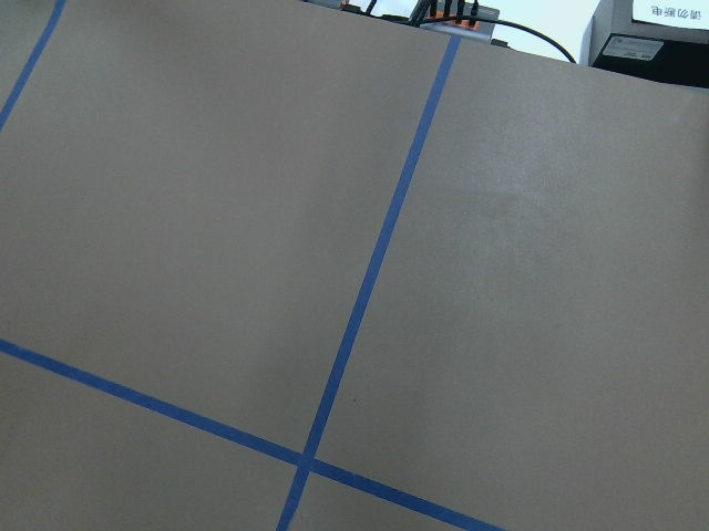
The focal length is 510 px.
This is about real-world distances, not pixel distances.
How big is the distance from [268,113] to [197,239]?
0.446ft

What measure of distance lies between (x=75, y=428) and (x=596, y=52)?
24.55 inches

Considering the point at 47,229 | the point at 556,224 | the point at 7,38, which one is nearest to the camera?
the point at 556,224

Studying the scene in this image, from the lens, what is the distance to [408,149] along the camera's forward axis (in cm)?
46.1

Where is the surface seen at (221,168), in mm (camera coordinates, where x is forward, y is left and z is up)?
(472, 123, 88)

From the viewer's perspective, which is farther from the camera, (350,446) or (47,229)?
(47,229)

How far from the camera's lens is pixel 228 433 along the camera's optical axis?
0.415m

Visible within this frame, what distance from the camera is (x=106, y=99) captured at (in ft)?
1.640

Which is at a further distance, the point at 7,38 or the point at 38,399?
the point at 7,38

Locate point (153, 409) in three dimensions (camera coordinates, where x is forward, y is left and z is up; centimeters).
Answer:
(42.4, 16.7, -12.2)

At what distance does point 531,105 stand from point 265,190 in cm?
25.2

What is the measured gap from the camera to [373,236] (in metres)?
0.444

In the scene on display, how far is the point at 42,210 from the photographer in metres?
0.477

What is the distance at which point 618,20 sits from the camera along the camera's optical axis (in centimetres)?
51.2

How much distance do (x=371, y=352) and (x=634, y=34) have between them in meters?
0.412

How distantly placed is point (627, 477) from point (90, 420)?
42.9 cm

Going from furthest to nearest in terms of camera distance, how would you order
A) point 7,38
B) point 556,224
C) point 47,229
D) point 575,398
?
point 7,38
point 47,229
point 556,224
point 575,398

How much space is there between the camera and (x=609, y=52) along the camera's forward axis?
0.530 m

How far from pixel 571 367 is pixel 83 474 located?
403mm

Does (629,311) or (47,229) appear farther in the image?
(47,229)

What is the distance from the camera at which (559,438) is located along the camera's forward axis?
393 millimetres

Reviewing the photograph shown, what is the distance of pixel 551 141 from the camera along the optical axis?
45.1 centimetres

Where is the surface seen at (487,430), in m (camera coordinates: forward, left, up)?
(0.399, -0.104, -0.131)
